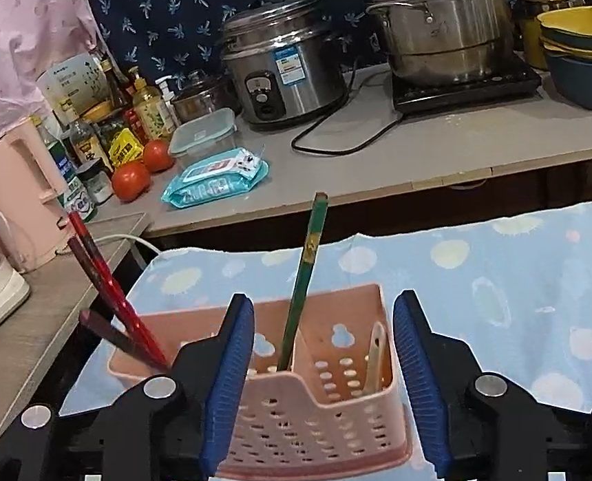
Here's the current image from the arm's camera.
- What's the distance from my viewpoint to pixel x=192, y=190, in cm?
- 72.2 centimetres.
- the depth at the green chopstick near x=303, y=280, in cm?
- 25.7 centimetres.
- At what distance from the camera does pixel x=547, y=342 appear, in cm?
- 32.3 centimetres.
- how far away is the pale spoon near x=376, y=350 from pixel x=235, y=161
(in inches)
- 20.8 inches.
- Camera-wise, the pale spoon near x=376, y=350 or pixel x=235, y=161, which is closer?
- The pale spoon near x=376, y=350.
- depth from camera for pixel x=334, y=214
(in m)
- 0.644 metres.
